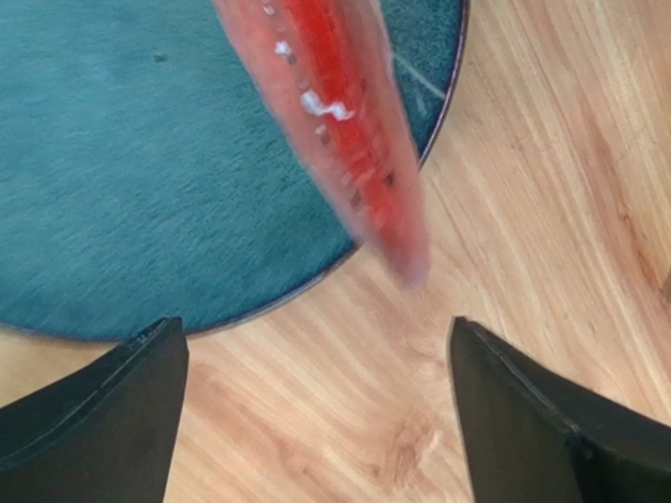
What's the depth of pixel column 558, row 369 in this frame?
From the lens, pixel column 558, row 369 is about 0.306 meters away.
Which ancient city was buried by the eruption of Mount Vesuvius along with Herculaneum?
Pompeii
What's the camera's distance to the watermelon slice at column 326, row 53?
By my estimate, the watermelon slice at column 326, row 53 is 0.150 meters from the camera.
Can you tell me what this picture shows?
A red, wedge-shaped object with dark, seed-like spots, resembling a watermelon slice, appears above a dark teal round surface and a wood-grain surface, with two black gripper fingers at the bottom.
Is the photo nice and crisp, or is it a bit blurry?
It's a bit blurry, especially around the red object.
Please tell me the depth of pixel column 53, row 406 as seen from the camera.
From the lens, pixel column 53, row 406 is about 0.092 meters away.
